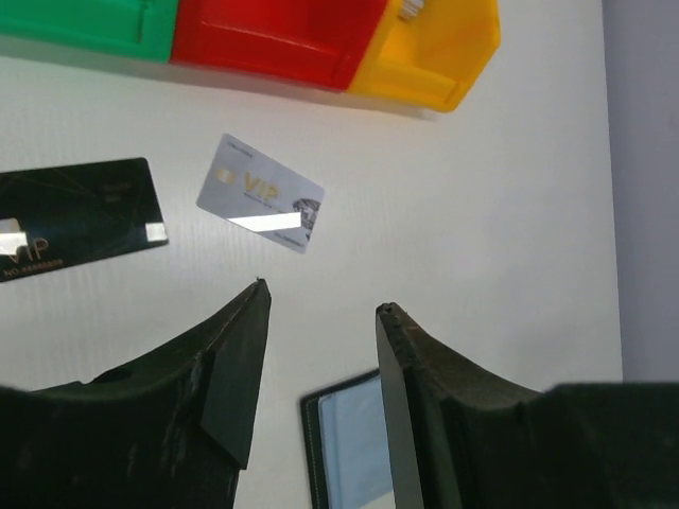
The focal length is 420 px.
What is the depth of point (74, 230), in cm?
22.2
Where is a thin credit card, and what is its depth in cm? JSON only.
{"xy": [67, 216], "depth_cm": 22.0}
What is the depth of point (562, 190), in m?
0.54
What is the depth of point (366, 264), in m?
0.34
